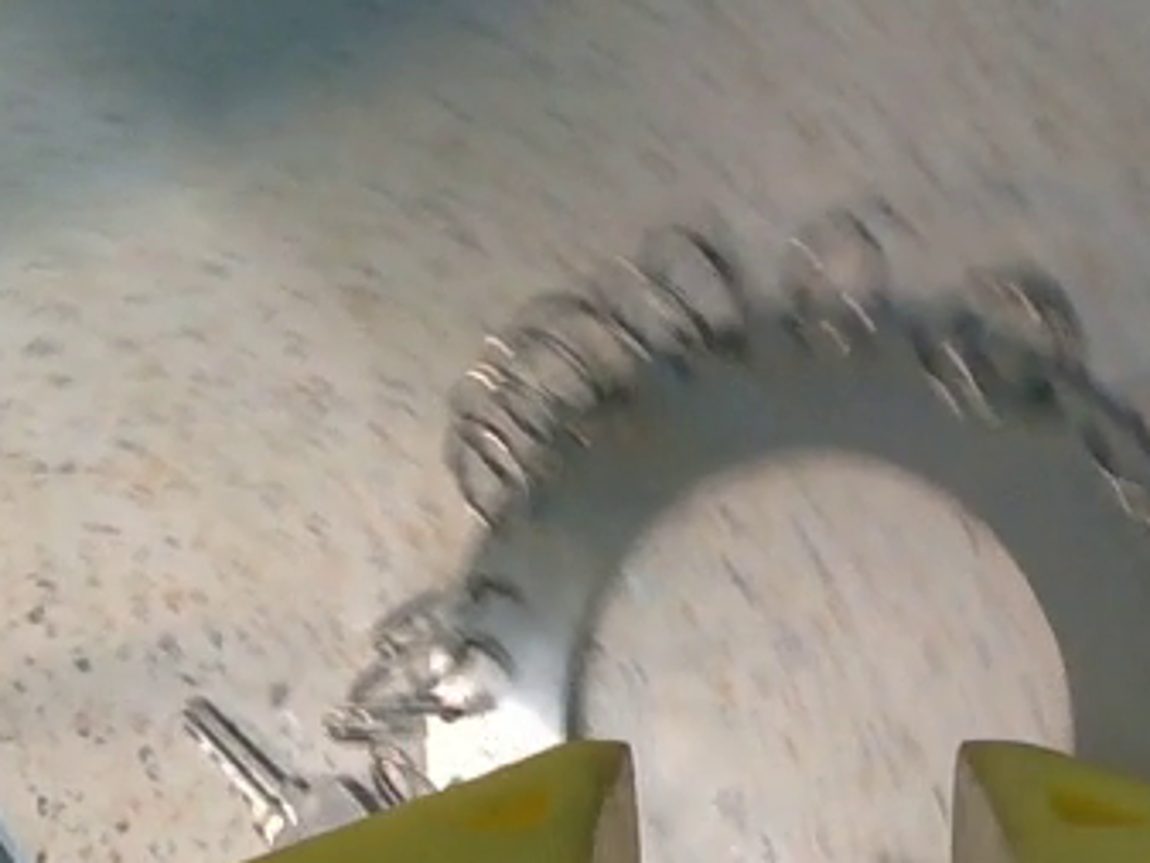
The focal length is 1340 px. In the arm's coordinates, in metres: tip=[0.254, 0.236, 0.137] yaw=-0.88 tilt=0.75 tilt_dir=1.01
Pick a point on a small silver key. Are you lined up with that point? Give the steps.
Small silver key: pixel (288, 803)
Going straight down, the gripper lands at: (1026, 718)
Offset right in the image ~ -0.138 m
Offset up in the image ~ -0.016 m
Image right, in the arm's axes = (cos(yaw), sin(yaw)) = (cos(-0.88), sin(-0.88)) = (0.637, -0.771)
Image up, in the arm's axes = (-sin(yaw), cos(yaw)) = (0.771, 0.637)
Move = offset right * image right + offset up * image up = -0.138 * (0.637, -0.771) + (-0.016) * (0.771, 0.637) = (-0.100, 0.096) m
Goal = tip + move = (0.254, 0.236) + (-0.100, 0.096) = (0.154, 0.332) m
Length of the move = sqrt((-0.100)**2 + 0.096**2) = 0.139 m
Lined up (within 0.02 m)? 0.139 >= 0.02, so no
